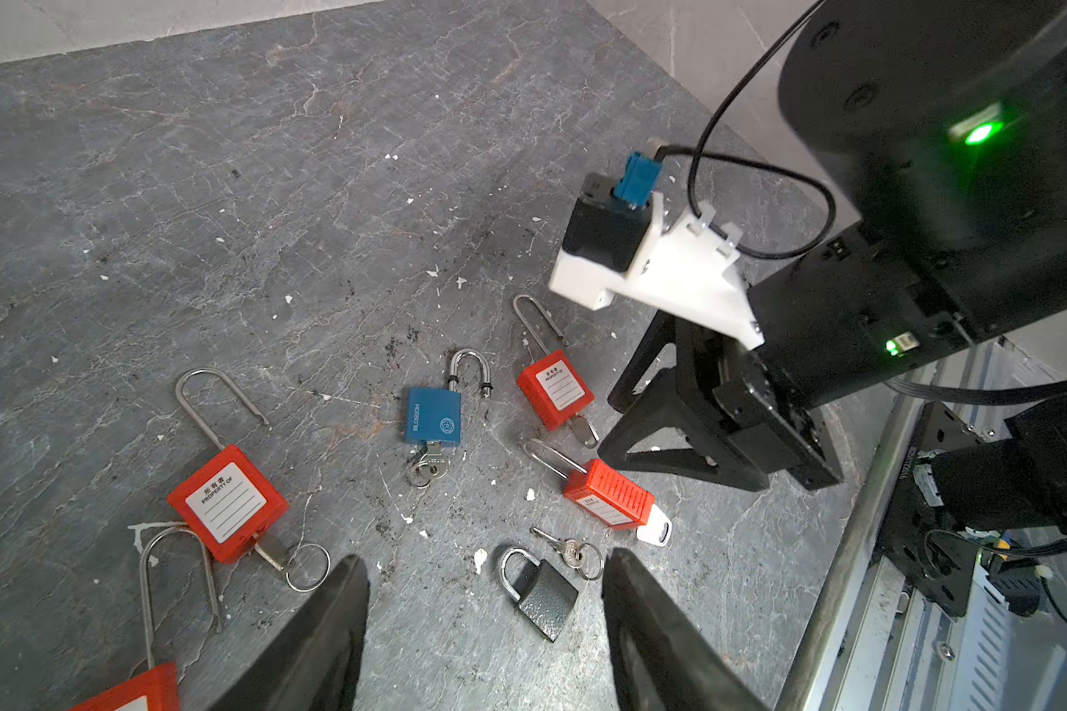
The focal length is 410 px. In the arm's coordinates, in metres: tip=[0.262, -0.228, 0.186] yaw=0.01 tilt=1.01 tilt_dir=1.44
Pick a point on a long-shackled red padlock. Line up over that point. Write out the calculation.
Long-shackled red padlock: at (140, 705)
Going straight down, the gripper lands at: (414, 598)
Offset right in the picture ~ -0.117 m
Offset up in the picture ~ -0.039 m
Picture right, in the arm's axes = (cos(yaw), sin(yaw)) = (cos(0.01), sin(0.01)) = (1.000, 0.010)
Picture up, in the arm's axes = (-sin(yaw), cos(yaw)) = (-0.010, 1.000)
Move = offset right * picture right + offset up * picture up = -0.117 * (1.000, 0.010) + (-0.039) * (-0.010, 1.000) = (-0.117, -0.040) m
Target = tip + move = (0.262, -0.228) + (-0.117, -0.040) = (0.145, -0.268) m
Distance to move = sqrt((-0.117)**2 + (-0.040)**2) = 0.124 m
Lined up to begin with (within 0.02 m)? 0.124 >= 0.02, so no
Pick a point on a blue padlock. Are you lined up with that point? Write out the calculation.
Blue padlock: at (433, 405)
Going straight down, the gripper lands at: (414, 598)
Offset right in the picture ~ 0.003 m
Offset up in the picture ~ 0.106 m
Picture right, in the arm's axes = (cos(yaw), sin(yaw)) = (cos(0.01), sin(0.01)) = (1.000, 0.010)
Picture up, in the arm's axes = (-sin(yaw), cos(yaw)) = (-0.010, 1.000)
Move = offset right * picture right + offset up * picture up = 0.003 * (1.000, 0.010) + 0.106 * (-0.010, 1.000) = (0.002, 0.106) m
Target = tip + move = (0.262, -0.228) + (0.002, 0.106) = (0.264, -0.122) m
Distance to move = sqrt(0.002**2 + 0.106**2) = 0.106 m
Lined up (within 0.02 m)? 0.106 >= 0.02, so no
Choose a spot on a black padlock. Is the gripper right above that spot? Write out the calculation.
Black padlock: at (547, 601)
Going straight down, the gripper lands at: (414, 598)
Offset right in the picture ~ 0.079 m
Offset up in the picture ~ -0.002 m
Picture right, in the arm's axes = (cos(yaw), sin(yaw)) = (cos(0.01), sin(0.01)) = (1.000, 0.010)
Picture up, in the arm's axes = (-sin(yaw), cos(yaw)) = (-0.010, 1.000)
Move = offset right * picture right + offset up * picture up = 0.079 * (1.000, 0.010) + (-0.002) * (-0.010, 1.000) = (0.079, -0.001) m
Target = tip + move = (0.262, -0.228) + (0.079, -0.001) = (0.341, -0.229) m
Distance to move = sqrt(0.079**2 + (-0.001)**2) = 0.079 m
Lined up (within 0.02 m)? 0.079 >= 0.02, so no
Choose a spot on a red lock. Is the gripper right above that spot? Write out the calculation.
Red lock: at (229, 501)
Going straight down, the gripper lands at: (414, 598)
Offset right in the picture ~ -0.104 m
Offset up in the picture ~ 0.042 m
Picture right, in the arm's axes = (cos(yaw), sin(yaw)) = (cos(0.01), sin(0.01)) = (1.000, 0.010)
Picture up, in the arm's axes = (-sin(yaw), cos(yaw)) = (-0.010, 1.000)
Move = offset right * picture right + offset up * picture up = -0.104 * (1.000, 0.010) + 0.042 * (-0.010, 1.000) = (-0.104, 0.041) m
Target = tip + move = (0.262, -0.228) + (-0.104, 0.041) = (0.158, -0.187) m
Distance to move = sqrt((-0.104)**2 + 0.041**2) = 0.112 m
Lined up (within 0.02 m)? 0.112 >= 0.02, so no
